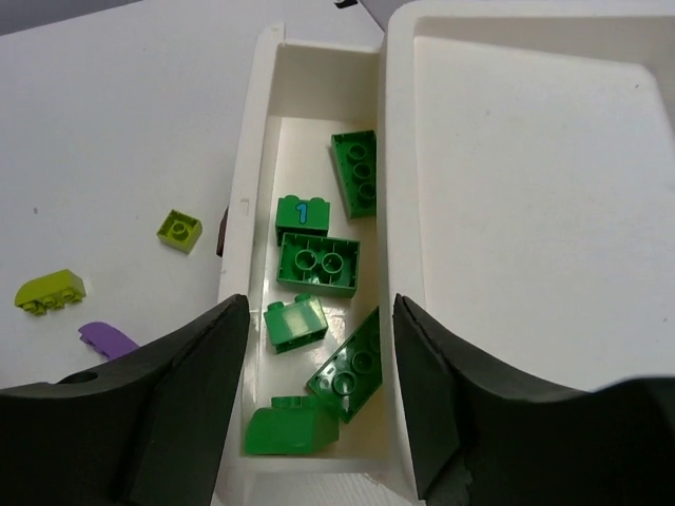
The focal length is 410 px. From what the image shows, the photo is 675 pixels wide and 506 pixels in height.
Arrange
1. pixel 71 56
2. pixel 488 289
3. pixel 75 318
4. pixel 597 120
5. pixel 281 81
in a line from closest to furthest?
pixel 488 289 < pixel 597 120 < pixel 281 81 < pixel 75 318 < pixel 71 56

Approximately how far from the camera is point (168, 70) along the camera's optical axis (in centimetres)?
51.3

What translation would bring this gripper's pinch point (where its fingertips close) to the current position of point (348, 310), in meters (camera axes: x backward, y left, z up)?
(-0.111, -0.013, -0.016)

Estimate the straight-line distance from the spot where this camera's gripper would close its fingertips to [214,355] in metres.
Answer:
0.05

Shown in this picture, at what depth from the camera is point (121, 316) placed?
0.40m

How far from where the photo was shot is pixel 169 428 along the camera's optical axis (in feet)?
0.26

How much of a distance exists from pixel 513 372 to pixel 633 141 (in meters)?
0.23

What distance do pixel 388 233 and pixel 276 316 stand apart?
3.19 inches

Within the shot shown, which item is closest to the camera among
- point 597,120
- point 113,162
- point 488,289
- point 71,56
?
point 488,289

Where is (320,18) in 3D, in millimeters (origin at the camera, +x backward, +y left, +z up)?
(-580, 25, 341)

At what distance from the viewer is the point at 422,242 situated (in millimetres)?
195

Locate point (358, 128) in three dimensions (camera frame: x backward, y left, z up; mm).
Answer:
(-315, -15, 100)

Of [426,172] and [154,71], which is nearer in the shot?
[426,172]

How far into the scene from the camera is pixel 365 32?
0.58m

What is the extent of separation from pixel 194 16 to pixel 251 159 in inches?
17.89

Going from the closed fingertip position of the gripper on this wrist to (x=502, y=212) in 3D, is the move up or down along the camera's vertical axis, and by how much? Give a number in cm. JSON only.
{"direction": "up", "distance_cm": 4.1}

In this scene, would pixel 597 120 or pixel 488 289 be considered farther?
pixel 597 120

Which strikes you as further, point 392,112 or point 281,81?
point 281,81

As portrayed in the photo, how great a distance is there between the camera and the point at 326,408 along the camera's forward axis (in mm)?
219

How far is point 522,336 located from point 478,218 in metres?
0.06

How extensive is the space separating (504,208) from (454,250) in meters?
0.04

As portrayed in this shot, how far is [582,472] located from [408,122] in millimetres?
195

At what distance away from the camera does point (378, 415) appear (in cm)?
24.1

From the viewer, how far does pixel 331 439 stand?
0.695 ft

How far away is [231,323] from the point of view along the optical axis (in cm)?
12.4

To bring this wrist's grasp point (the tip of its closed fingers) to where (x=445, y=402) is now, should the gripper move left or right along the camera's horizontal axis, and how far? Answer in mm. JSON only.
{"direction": "right", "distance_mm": 27}

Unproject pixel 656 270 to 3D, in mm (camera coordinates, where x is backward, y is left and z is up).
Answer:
(-209, -163, -6)
